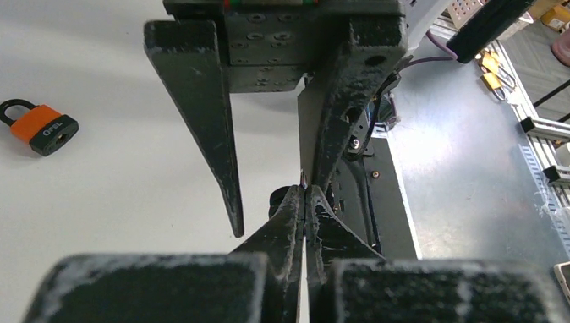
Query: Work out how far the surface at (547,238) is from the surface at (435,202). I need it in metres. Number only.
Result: 0.25
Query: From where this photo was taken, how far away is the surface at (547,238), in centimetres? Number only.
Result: 62
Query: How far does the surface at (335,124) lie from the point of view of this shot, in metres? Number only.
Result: 0.16
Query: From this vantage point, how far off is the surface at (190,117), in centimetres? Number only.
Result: 14
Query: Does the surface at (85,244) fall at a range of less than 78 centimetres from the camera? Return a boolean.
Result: true
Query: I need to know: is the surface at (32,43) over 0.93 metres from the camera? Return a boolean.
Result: false
